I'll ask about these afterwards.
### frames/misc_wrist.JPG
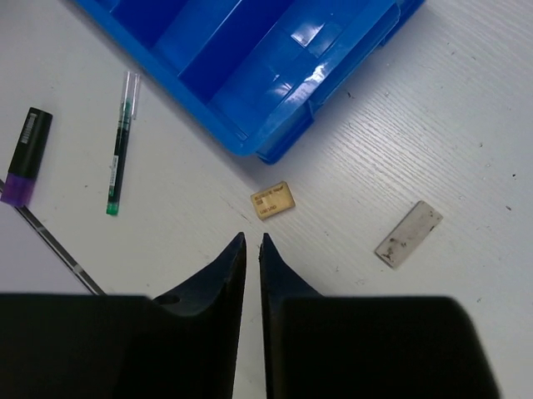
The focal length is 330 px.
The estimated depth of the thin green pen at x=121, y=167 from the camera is 322 millimeters.
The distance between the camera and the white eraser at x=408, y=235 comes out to 252 millimeters.
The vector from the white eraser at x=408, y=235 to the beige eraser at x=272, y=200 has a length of 111 millimeters.
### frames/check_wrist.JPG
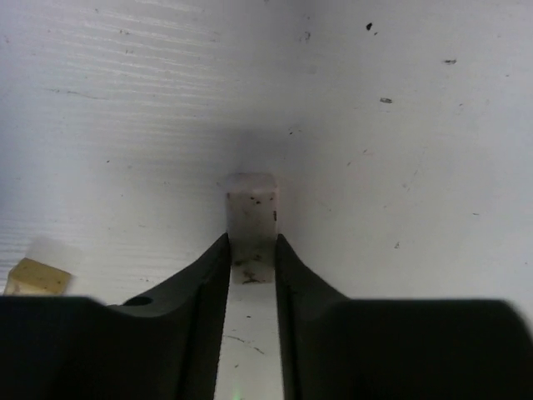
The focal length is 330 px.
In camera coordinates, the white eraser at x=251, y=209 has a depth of 124 millimeters.
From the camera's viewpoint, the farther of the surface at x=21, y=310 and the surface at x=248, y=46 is the surface at x=248, y=46.
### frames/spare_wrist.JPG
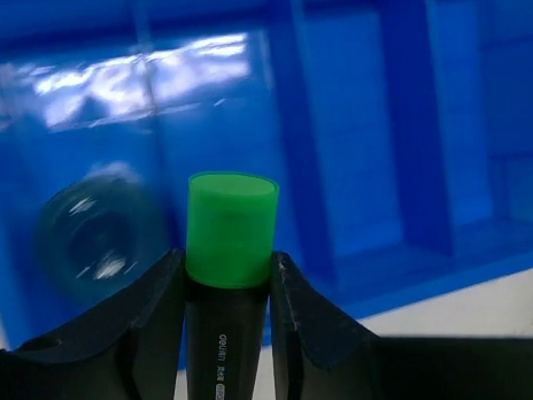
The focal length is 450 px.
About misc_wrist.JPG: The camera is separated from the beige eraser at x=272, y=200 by 276 millimeters.
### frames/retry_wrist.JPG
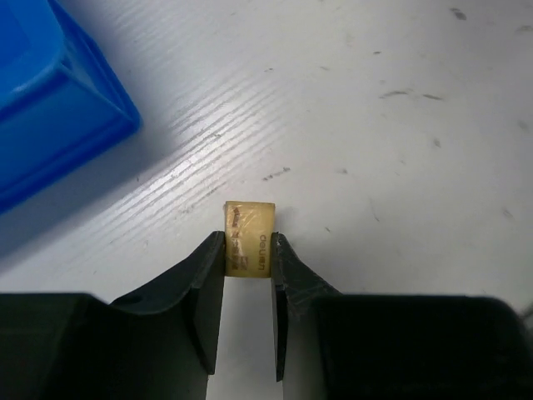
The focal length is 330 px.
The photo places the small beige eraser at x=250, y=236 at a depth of 150 millimeters.
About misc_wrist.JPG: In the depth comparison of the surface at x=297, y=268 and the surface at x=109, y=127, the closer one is the surface at x=297, y=268.
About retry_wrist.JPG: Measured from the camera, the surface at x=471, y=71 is 183 millimeters away.
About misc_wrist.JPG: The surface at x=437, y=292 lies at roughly 255 millimeters from the camera.
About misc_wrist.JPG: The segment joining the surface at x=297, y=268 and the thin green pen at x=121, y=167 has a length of 199 millimeters.
